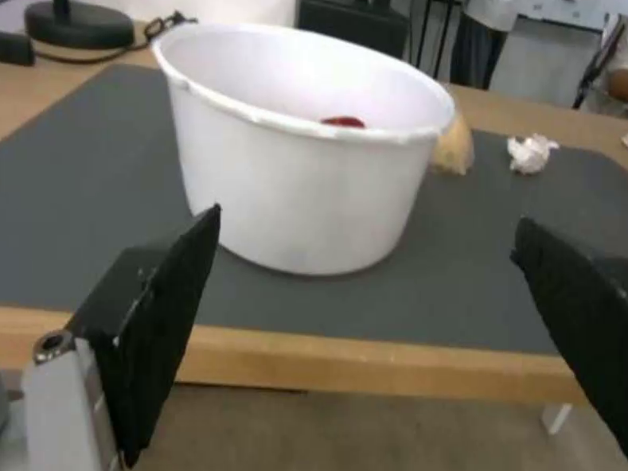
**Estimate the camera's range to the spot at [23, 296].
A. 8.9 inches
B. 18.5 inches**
A

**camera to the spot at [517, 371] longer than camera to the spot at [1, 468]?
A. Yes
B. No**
A

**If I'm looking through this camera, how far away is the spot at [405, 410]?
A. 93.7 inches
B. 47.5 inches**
B

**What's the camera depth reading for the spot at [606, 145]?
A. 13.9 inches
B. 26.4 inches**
B

